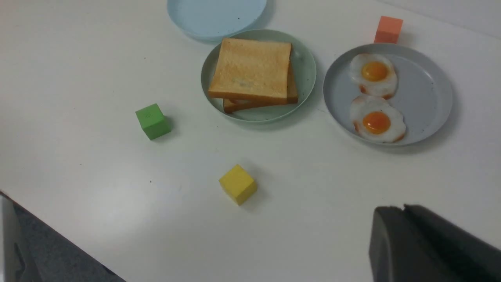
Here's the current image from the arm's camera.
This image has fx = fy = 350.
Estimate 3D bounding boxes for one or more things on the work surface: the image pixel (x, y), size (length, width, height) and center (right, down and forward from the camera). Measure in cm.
1. yellow cube: [237, 183], [3.8, 3.8, 3.5], [-1.6, 6.3, 48.2] cm
2. green cube: [152, 120], [3.7, 3.6, 3.4], [-14.7, -2.8, 54.7] cm
3. gray plate: [424, 95], [18.3, 16.8, 1.6], [20.8, -7.6, 54.4] cm
4. orange block: [388, 30], [3.6, 3.5, 3.9], [22.4, -17.5, 58.3] cm

